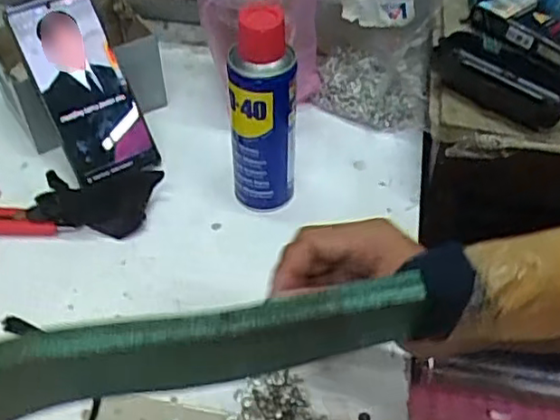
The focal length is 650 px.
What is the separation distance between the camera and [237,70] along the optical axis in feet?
1.553

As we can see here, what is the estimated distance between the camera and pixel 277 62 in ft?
1.488

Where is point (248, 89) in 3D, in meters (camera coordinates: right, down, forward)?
(-0.023, -0.087, 0.468)

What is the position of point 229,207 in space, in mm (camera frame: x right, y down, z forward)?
(-44, -2, 563)

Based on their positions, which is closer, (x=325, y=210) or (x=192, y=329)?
(x=192, y=329)

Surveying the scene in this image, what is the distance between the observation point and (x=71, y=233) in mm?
538

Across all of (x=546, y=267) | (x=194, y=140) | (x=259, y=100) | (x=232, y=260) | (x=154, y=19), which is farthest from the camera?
(x=154, y=19)

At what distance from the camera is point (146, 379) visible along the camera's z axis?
0.197 meters

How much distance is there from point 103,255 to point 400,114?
30.8cm

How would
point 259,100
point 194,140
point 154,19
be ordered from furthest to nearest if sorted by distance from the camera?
point 154,19 > point 194,140 > point 259,100

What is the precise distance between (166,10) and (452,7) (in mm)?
347

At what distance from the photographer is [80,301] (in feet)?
1.626

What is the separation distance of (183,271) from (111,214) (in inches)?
3.29

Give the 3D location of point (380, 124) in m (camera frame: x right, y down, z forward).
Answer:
(0.096, -0.082, 0.622)

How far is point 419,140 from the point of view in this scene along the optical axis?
1.992ft

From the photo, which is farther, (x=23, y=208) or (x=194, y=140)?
(x=194, y=140)

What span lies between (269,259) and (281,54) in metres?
0.175

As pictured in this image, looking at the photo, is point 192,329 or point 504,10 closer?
point 192,329

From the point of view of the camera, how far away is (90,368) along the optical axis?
0.189 meters

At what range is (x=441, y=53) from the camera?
0.519 metres

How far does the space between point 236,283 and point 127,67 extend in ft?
0.749

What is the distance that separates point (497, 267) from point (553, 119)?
13.79 inches

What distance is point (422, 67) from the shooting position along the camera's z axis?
598 mm
